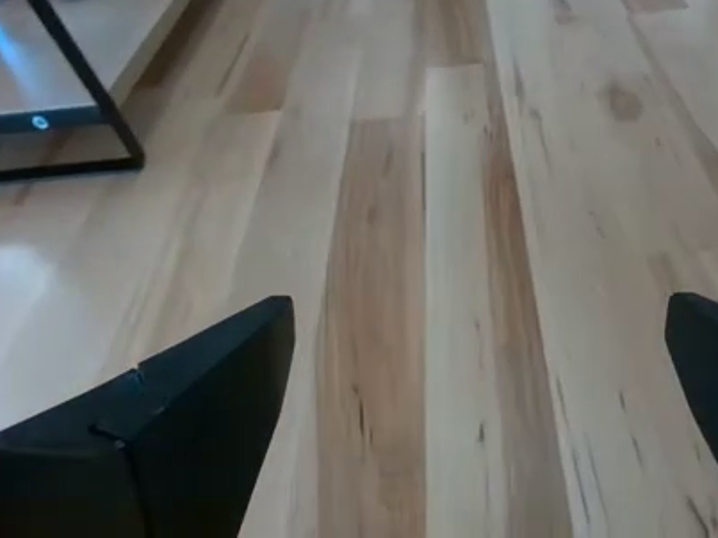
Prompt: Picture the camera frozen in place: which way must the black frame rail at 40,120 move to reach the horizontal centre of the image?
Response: right

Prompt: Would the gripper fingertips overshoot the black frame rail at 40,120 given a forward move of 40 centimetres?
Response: Yes.

